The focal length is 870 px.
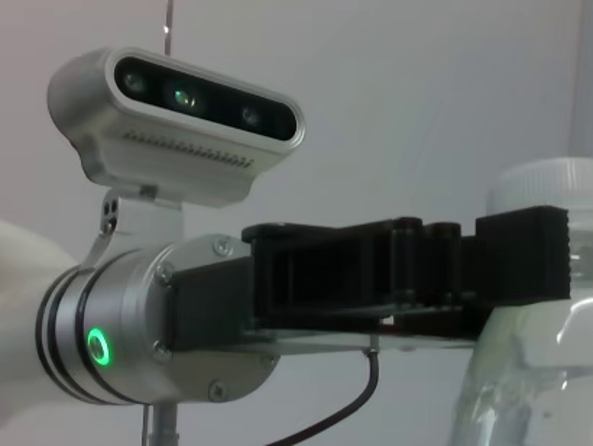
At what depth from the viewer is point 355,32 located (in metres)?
0.78

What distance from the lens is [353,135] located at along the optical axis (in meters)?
0.78

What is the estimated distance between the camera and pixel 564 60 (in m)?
0.84

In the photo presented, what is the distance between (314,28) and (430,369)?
0.33 meters

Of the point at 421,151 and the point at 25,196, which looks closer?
the point at 25,196

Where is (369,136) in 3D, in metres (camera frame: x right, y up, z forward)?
(0.066, 0.077, 0.787)

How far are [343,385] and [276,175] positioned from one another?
7.88 inches

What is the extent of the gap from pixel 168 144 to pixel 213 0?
0.47m

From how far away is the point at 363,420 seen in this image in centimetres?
79.9

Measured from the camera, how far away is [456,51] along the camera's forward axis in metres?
0.81

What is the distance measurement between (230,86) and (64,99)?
0.05 meters

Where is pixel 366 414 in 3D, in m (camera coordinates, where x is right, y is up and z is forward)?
(0.064, -0.177, 0.800)

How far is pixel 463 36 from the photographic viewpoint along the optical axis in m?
0.81

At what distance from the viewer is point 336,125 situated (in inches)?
30.63

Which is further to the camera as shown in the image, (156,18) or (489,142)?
(489,142)

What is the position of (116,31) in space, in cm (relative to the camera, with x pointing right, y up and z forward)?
(-14.1, 15.1, 72.0)

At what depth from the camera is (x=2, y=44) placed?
69.7 cm

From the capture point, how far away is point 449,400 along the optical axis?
823 millimetres

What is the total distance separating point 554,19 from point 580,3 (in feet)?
0.11

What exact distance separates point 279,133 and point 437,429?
57.0 centimetres
